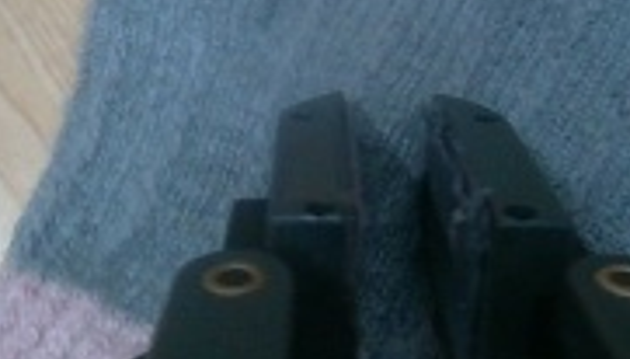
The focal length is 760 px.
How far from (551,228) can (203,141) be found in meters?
0.046

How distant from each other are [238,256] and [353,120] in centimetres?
3.1

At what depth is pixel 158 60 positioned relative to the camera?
0.100 m

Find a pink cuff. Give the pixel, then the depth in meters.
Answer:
(50, 329), 0.096 meters

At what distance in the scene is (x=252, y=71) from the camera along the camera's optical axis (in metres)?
0.099

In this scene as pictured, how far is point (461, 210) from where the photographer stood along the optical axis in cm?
7.8

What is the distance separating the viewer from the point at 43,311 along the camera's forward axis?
97 mm

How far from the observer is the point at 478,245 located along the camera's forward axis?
7.4 cm

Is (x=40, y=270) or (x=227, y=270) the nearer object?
(x=227, y=270)

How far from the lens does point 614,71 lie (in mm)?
96

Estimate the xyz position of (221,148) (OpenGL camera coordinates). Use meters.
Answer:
(-0.012, 0.004, -0.097)

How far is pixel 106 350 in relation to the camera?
9.3 cm

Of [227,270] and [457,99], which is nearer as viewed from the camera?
[227,270]

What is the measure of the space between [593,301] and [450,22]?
0.046 meters

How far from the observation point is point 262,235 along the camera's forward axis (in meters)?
0.078

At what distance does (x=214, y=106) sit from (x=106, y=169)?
1.6cm

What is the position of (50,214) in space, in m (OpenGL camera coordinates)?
(-0.035, -0.005, -0.102)

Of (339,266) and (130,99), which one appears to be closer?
(339,266)
